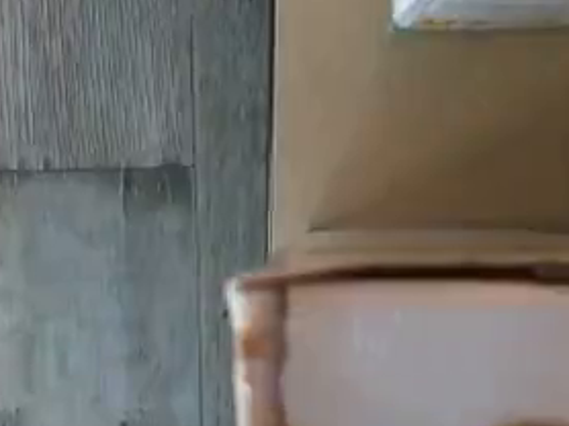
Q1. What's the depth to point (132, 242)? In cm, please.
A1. 38.5 centimeters

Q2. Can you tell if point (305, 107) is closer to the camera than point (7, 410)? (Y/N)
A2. Y

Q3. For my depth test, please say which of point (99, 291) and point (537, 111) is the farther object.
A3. point (99, 291)

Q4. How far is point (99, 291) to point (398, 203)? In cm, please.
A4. 12.0 centimeters

